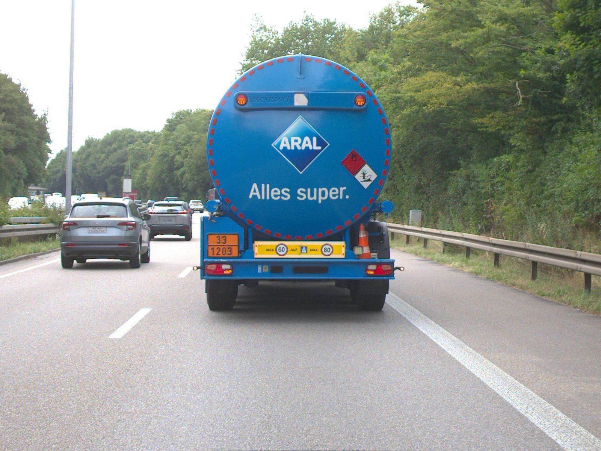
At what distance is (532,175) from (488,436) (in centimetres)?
3461

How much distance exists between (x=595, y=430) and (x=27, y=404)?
163 inches

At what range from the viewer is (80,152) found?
179 ft

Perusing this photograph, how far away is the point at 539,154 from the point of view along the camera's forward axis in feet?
139

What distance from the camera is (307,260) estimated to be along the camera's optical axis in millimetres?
15517

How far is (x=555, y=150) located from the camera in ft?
138

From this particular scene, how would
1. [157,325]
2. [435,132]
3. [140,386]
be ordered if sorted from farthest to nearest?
[435,132] > [157,325] > [140,386]

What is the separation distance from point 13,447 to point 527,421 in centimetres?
355

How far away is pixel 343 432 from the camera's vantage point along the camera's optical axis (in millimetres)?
8589

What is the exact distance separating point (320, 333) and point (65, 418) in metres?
6.32

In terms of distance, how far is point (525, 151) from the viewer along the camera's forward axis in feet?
159

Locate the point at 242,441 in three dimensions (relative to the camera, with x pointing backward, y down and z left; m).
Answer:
(-8.26, 1.38, 0.37)

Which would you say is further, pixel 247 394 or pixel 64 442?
pixel 247 394

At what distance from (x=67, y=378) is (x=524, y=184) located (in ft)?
114

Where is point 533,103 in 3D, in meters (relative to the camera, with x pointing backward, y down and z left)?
(-41.11, -3.85, -7.46)

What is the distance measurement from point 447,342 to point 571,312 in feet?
14.4

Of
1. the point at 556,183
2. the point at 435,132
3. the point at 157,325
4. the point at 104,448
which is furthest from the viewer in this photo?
the point at 435,132

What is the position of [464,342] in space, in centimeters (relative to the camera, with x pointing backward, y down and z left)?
(-1424, 128, -181)

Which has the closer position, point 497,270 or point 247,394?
point 247,394

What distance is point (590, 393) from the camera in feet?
34.2

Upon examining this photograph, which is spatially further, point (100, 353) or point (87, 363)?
point (100, 353)

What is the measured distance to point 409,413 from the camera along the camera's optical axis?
30.9 feet

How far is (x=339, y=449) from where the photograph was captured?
26.1 ft
